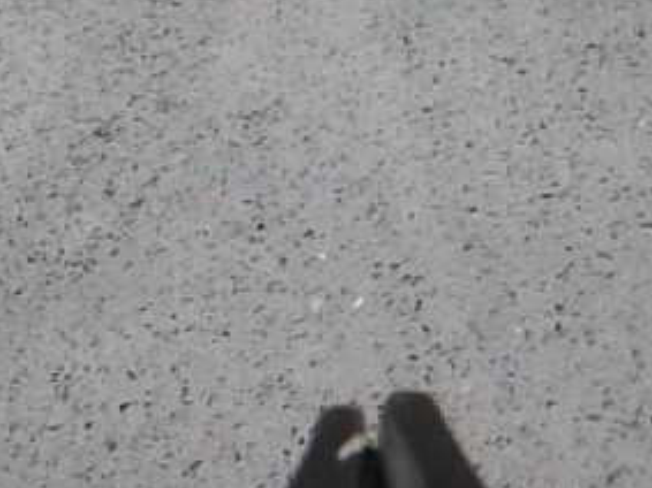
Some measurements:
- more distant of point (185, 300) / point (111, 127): Point (111, 127)
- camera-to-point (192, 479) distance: 28 centimeters
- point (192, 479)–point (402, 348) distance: 6 centimeters
